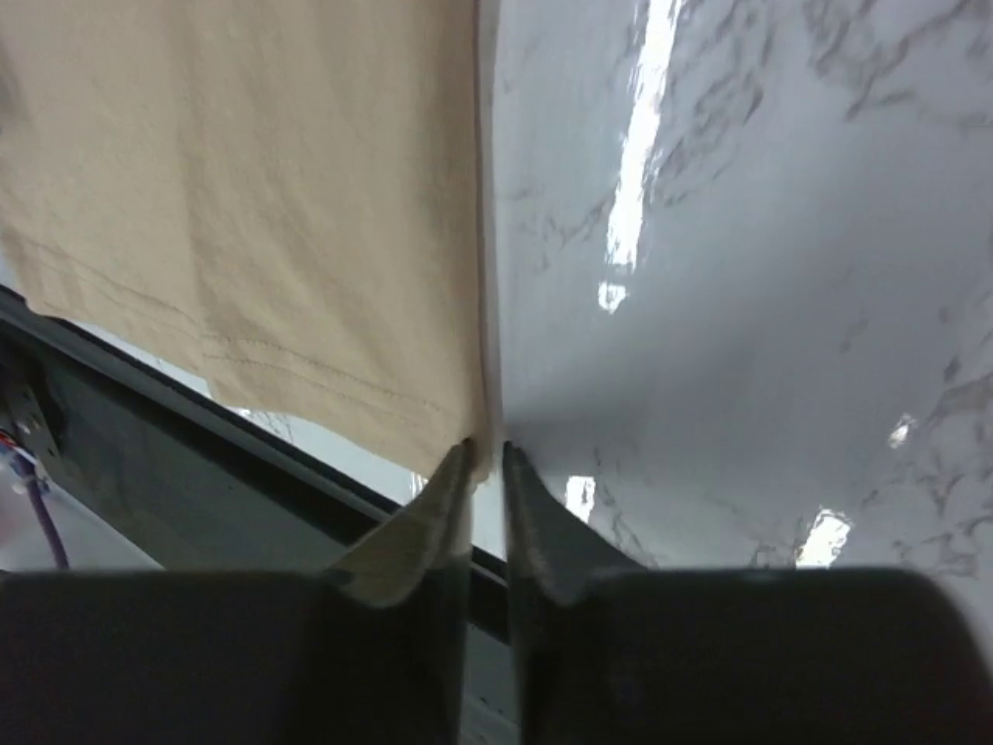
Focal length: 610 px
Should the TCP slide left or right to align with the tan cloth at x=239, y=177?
Left.
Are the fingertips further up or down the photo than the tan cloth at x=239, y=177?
Down.
